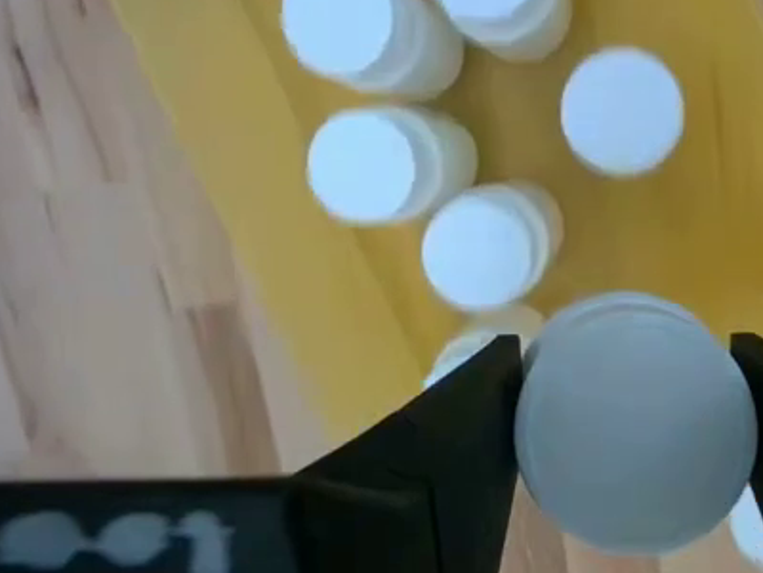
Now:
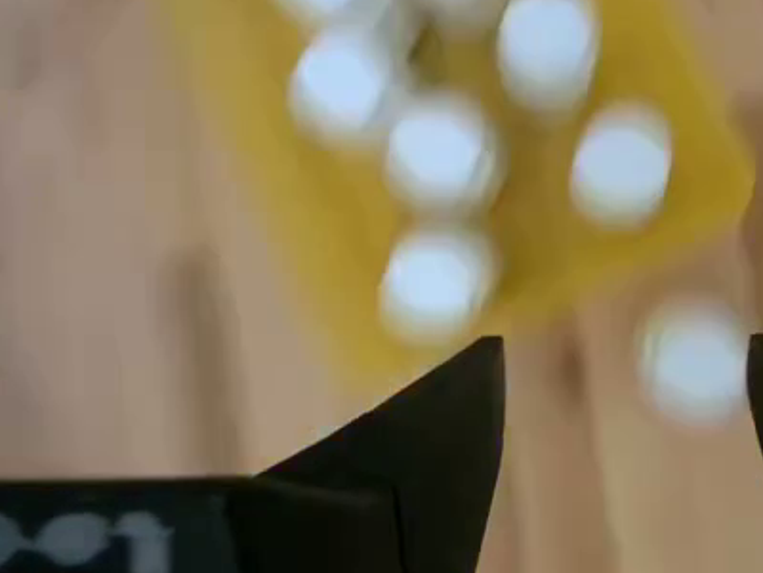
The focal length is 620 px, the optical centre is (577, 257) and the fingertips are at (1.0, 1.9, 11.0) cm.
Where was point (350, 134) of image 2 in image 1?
[384, 215]
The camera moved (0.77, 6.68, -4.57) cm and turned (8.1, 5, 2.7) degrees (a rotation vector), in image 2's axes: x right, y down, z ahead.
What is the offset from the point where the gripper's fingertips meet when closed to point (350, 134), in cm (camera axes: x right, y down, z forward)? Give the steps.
In image 1: (384, 215)
Lens distortion: small
With the camera's turn undone = (384, 215) rotated by (-8.1, -5, -2.7) degrees = (323, 314)
Disparity in y = 314 - 134 = 180 px
Pixels from centre = 314 - 257 = 57 px
Depth = (focal length * move down - pixels from centre * move ahead) / disparity = (620 * 6.68 - 57 * (-4.57)) / 180 = (4141.6 - (-260.49)) / 180 = 4402.09 / 180 = 24.5 cm
Right of the camera = (x - centre x) * depth / focal length = (350 - 577) * 24.5 / 620 = -9.0 cm
Down from the camera = (y - centre y) * depth / focal length = (134 - 257) * 24.5 / 620 = -4.9 cm
Offset = (right, down, depth) - fingertips = (-9.0, -4.9, 24.5) - (1.0, 1.9, 11.0) = (-10.0, -6.8, 13.5) cm
Would the fingertips close on that exact spot? no
